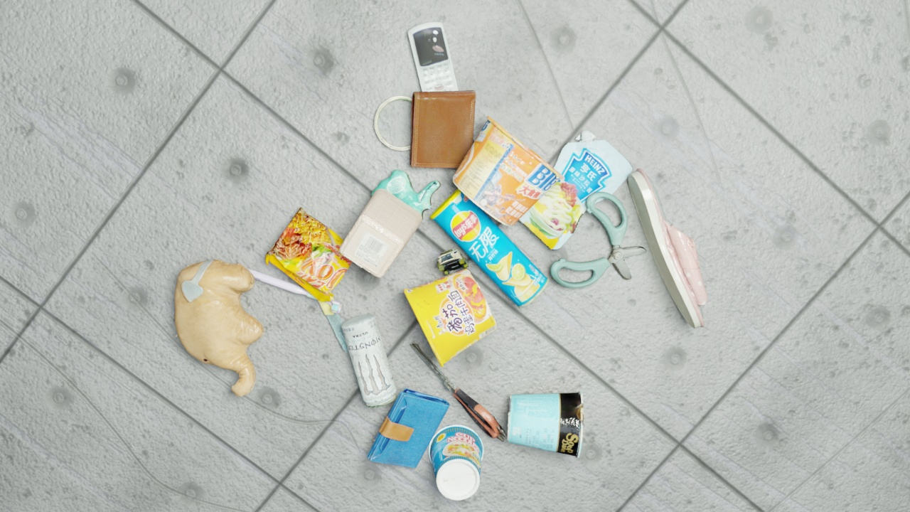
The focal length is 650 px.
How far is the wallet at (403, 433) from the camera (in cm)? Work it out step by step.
Edges: (427, 394), (389, 464)
True span parallel to the image plane ≈ 13.5 cm
Span in the image = sqrt((427 - 389)^2 + (464 - 394)^2) = 80 px
Depth = focal length * true span / span in the image = 650 * 13.5 / 80 = 109.7 cm
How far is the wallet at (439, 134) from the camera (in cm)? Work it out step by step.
Edges: (445, 91), (446, 168)
True span parallel to the image plane ≈ 12.2 cm
Span in the image = sqrt((446 - 445)^2 + (168 - 91)^2) = 77 px
Depth = focal length * true span / span in the image = 650 * 12.2 / 77 = 103.0 cm
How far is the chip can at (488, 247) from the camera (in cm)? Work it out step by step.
Edges: (444, 201), (536, 295)
True span parallel to the image plane ≈ 21.3 cm
Span in the image = sqrt((536 - 444)^2 + (295 - 201)^2) = 132 px
Depth = focal length * true span / span in the image = 650 * 21.3 / 132 = 104.9 cm
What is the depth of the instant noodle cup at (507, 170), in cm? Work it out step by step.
Edges: (468, 150), (536, 202)
True span parallel to the image plane ≈ 13.1 cm
Span in the image = sqrt((536 - 468)^2 + (202 - 150)^2) = 86 px
Depth = focal length * true span / span in the image = 650 * 13.1 / 86 = 99.0 cm
